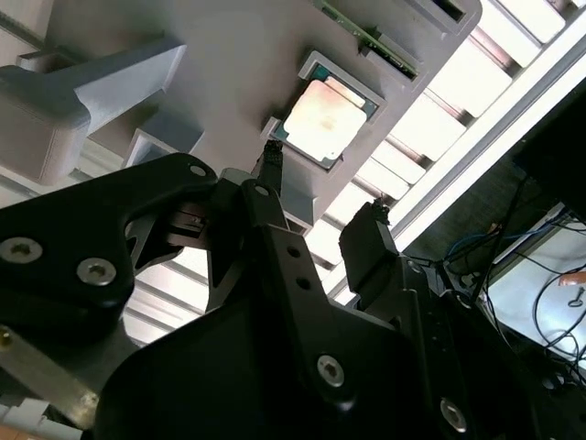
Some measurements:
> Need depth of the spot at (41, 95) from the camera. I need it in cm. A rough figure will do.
11 centimetres
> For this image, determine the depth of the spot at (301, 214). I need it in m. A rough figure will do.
0.25 metres
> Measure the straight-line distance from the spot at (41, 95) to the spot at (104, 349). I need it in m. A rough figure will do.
0.09 metres
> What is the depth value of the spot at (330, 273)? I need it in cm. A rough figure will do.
33 centimetres
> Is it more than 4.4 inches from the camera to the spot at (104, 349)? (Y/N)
N
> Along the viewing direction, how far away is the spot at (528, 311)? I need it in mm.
1324 millimetres
